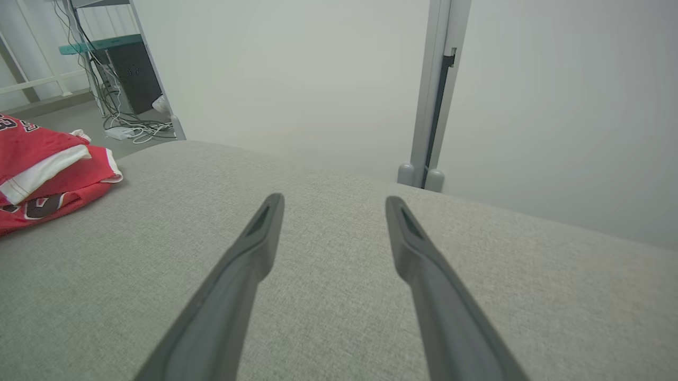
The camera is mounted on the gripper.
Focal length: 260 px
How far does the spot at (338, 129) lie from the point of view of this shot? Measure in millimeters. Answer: 689 millimeters
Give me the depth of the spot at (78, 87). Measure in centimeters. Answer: 211.4 centimeters
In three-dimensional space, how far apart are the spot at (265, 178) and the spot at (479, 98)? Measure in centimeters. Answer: 42.5 centimeters
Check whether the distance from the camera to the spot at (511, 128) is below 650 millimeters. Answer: Yes
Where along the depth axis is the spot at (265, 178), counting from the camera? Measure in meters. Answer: 0.378 meters
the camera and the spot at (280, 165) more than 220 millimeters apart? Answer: Yes
